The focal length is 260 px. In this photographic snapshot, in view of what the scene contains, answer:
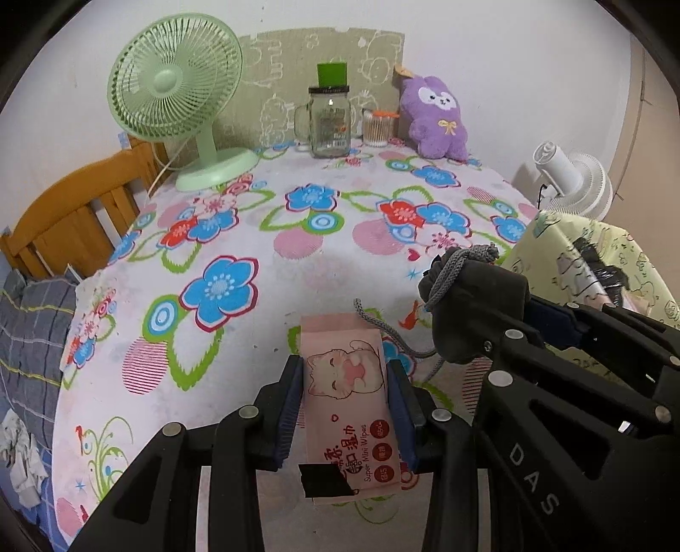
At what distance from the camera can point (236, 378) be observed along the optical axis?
6.88 inches

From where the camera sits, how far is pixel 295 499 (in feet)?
0.400

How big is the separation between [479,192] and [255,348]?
0.397 m

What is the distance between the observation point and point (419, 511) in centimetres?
11.5

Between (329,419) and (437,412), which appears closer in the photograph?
(437,412)

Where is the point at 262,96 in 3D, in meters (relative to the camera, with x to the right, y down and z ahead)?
(-0.170, -0.427, 0.417)

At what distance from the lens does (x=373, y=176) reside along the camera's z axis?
1.243ft

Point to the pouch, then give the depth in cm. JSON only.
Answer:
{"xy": [472, 302], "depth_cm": 11.2}

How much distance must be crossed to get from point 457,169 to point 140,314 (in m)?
0.544

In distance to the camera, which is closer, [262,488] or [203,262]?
[262,488]

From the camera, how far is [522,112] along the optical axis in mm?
481

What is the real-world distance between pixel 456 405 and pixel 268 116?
60.5 centimetres

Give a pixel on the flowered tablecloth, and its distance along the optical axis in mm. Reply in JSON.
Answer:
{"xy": [255, 238], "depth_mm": 278}

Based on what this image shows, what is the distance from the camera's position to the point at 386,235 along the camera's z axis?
0.279 metres

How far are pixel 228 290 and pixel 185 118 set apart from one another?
279 mm

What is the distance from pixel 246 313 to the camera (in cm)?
21.2

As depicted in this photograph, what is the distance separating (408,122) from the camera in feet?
1.508

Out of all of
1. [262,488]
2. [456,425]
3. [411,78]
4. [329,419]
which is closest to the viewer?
[456,425]

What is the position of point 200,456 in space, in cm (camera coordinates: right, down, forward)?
(-4.4, 5.0, 6.2)
